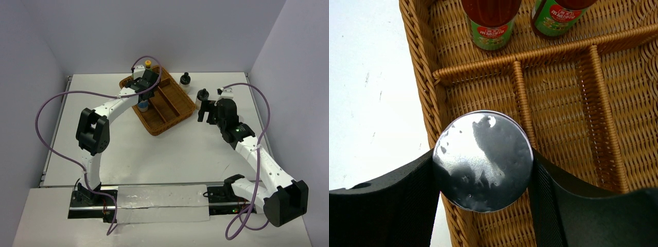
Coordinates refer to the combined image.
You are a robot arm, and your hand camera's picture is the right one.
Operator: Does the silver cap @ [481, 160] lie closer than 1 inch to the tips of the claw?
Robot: no
